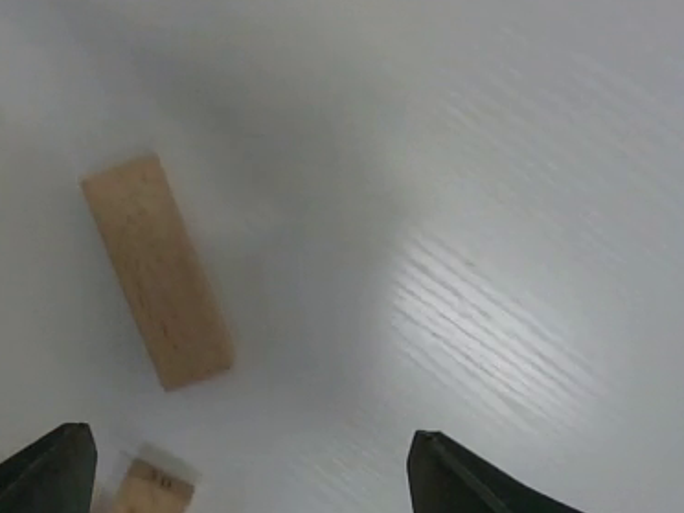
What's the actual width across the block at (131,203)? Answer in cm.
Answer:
2.7 cm
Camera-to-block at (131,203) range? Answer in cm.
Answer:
23.0 cm
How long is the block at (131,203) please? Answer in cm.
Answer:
7.3 cm
